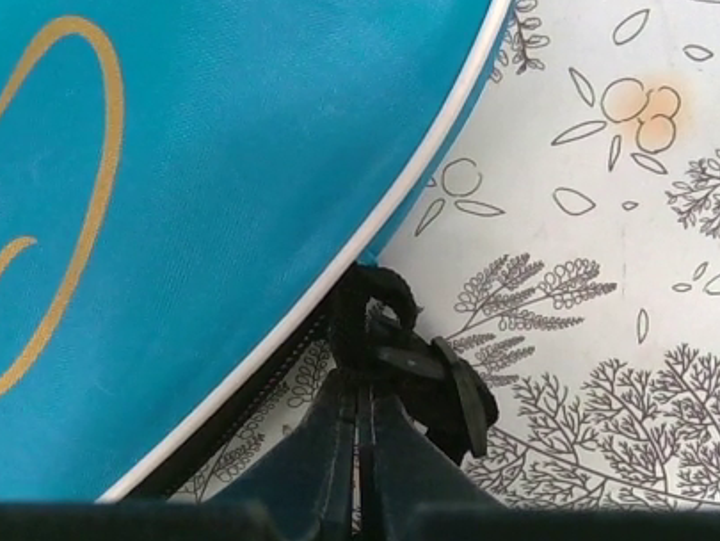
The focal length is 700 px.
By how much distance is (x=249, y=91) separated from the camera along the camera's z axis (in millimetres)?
133

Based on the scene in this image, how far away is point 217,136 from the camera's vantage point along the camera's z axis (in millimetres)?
134

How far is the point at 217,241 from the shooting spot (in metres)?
0.136

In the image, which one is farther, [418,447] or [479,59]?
[479,59]

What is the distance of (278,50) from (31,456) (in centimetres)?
9.8

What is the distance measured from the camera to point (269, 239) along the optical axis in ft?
0.443

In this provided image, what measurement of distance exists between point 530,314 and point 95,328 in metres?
0.091

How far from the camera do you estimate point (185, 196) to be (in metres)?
0.136

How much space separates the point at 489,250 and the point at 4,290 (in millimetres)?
101

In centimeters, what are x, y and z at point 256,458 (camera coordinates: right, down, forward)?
(-2.3, 4.2, 15.6)

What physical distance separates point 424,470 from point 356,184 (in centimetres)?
6.1

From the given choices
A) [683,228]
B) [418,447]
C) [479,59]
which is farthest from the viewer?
[683,228]

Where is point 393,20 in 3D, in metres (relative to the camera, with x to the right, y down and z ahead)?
(0.006, -0.046, 0.130)

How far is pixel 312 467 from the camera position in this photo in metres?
0.090

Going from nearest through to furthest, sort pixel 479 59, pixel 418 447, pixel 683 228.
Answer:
pixel 418 447, pixel 479 59, pixel 683 228

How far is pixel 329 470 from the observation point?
8.9 centimetres

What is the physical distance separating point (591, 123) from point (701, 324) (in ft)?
0.165

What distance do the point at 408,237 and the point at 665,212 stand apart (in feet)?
0.180

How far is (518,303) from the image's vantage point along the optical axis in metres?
0.150

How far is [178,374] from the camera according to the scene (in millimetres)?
140

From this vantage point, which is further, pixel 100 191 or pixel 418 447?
pixel 100 191

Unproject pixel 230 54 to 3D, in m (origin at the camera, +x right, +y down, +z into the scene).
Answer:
(-0.024, -0.041, 0.133)
